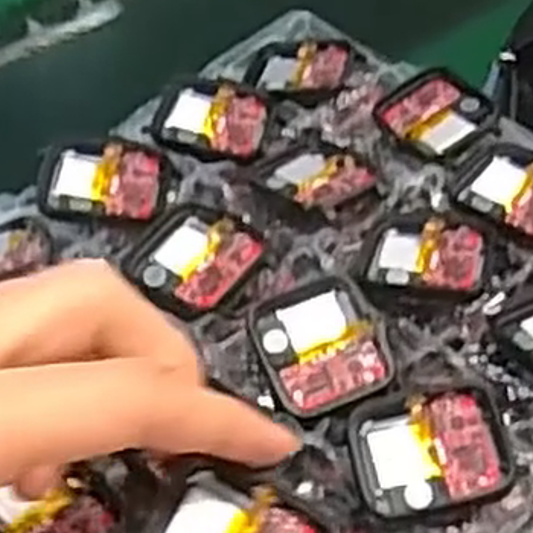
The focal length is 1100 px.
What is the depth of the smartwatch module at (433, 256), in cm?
36.2
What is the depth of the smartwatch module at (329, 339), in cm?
33.4
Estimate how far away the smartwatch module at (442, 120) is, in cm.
42.0
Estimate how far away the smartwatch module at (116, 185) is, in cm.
39.2
